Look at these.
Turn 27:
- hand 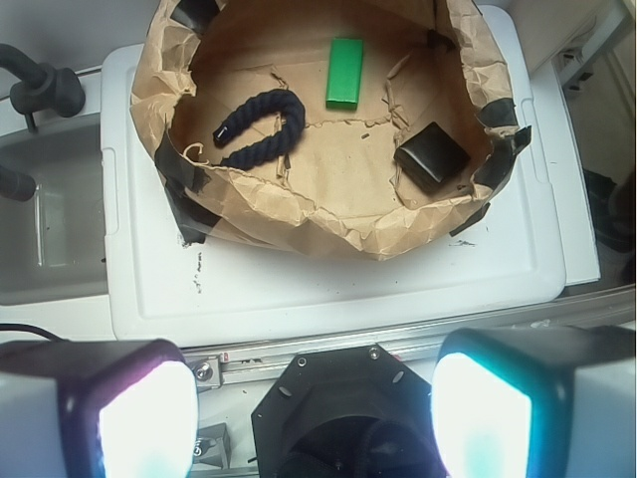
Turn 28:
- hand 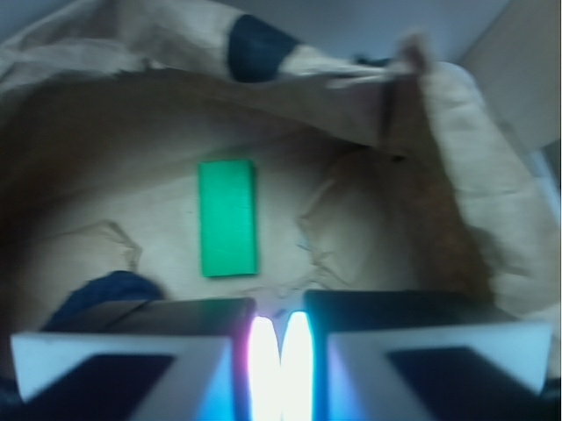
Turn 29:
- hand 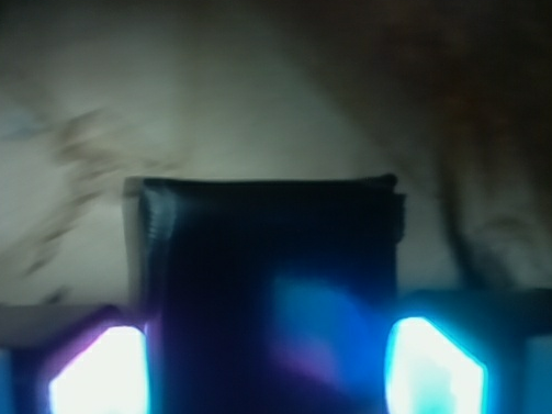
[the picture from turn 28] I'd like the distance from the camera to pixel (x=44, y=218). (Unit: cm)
16.8 cm.
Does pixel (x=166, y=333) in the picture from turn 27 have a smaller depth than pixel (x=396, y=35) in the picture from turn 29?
No.
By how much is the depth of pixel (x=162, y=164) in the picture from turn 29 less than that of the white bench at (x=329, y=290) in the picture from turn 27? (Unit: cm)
21.0 cm.
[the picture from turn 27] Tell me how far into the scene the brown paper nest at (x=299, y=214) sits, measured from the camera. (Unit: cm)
19.6 cm.
